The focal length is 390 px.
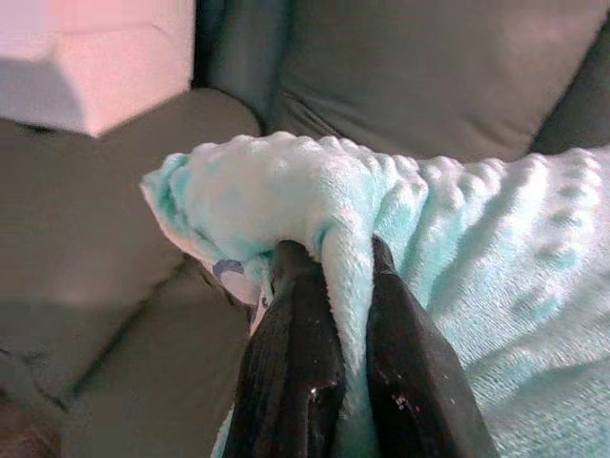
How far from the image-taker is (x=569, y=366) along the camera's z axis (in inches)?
3.27

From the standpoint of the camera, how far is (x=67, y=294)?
1.315 feet

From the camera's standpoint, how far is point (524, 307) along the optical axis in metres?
0.101

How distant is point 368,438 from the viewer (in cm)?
6.1

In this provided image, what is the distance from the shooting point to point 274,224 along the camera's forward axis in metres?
0.101

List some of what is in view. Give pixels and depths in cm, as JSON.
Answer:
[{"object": "fabric", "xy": [429, 219], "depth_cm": 12.0}]

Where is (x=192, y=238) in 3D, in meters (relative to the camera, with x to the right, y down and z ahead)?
(-0.041, 0.003, 0.136)

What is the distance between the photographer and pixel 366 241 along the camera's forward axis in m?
0.076

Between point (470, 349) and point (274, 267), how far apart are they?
0.050 metres

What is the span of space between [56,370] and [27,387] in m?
0.037

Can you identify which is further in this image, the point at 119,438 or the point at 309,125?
the point at 309,125

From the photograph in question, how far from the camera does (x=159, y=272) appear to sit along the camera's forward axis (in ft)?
1.735

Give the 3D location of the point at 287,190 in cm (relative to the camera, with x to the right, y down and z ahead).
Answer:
(-0.6, -1.0, 9.8)

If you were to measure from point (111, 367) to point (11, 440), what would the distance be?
0.581 meters

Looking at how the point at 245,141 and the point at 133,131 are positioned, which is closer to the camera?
the point at 245,141

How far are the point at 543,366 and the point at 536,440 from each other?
19 mm

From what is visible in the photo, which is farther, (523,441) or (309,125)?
(309,125)

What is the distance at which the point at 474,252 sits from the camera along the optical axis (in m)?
0.113
